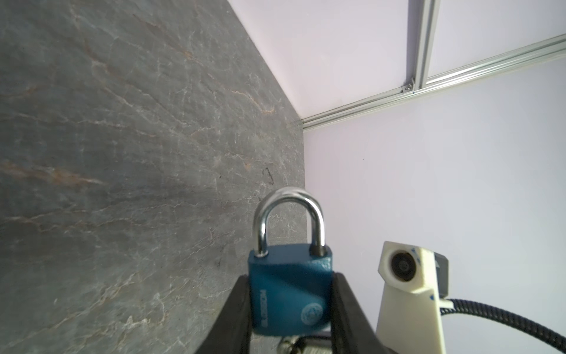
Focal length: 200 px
Is the blue metal padlock narrower than a width of 20 mm? Write 1 for yes and 0 for no.

0

To drag the silver shackle across to the blue metal padlock, does it go up or down in the image?

down

